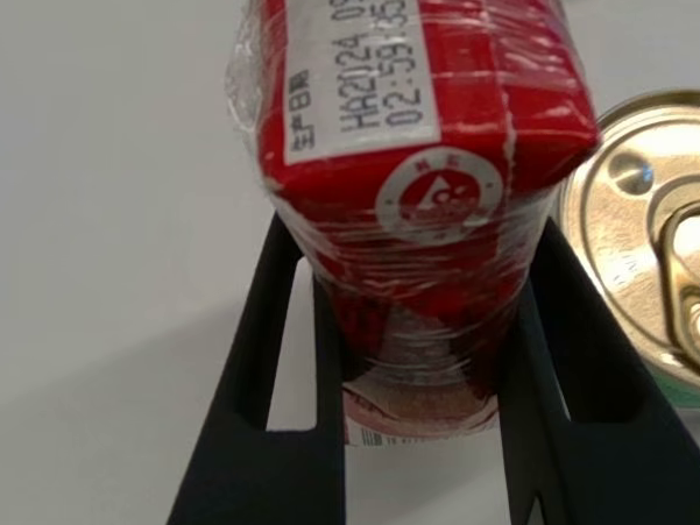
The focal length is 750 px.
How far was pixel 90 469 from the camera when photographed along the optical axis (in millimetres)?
159

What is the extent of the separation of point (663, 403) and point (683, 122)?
0.330 feet

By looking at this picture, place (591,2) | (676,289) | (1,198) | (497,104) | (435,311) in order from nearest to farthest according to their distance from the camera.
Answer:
(497,104), (435,311), (676,289), (1,198), (591,2)

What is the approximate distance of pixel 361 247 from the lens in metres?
0.070

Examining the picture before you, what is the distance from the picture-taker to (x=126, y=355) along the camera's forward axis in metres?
0.169

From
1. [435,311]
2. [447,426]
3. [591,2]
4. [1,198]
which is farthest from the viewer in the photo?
[591,2]

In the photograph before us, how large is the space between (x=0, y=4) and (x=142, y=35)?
41mm

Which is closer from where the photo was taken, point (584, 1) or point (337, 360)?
point (337, 360)

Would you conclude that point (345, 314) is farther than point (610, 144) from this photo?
No

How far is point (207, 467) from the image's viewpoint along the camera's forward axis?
0.075 meters

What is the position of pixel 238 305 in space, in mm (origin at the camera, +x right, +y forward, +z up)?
(-26, 175, -10)

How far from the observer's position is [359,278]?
0.251 feet

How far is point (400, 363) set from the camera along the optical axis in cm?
9.3

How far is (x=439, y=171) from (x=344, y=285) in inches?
0.85

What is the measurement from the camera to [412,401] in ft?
0.336

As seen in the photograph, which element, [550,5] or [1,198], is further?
[1,198]

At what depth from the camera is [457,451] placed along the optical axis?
0.166 m

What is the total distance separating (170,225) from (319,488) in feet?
0.393

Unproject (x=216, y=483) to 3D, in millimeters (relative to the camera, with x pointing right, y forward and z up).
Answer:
(-13, 73, -21)

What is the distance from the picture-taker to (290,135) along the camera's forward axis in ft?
0.209

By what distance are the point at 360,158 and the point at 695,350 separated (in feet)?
0.350

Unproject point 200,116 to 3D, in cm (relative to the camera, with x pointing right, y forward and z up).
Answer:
(-3.8, 19.3, 3.8)
